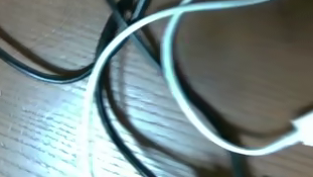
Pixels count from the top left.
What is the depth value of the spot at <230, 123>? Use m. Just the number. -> 0.167
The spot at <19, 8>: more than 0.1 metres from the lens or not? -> yes
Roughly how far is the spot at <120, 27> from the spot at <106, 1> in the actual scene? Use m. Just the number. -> 0.014
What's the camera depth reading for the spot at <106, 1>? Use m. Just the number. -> 0.161
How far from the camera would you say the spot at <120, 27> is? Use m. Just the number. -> 0.161
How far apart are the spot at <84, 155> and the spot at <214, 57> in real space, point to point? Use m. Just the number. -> 0.088
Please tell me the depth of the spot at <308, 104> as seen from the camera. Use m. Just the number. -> 0.161
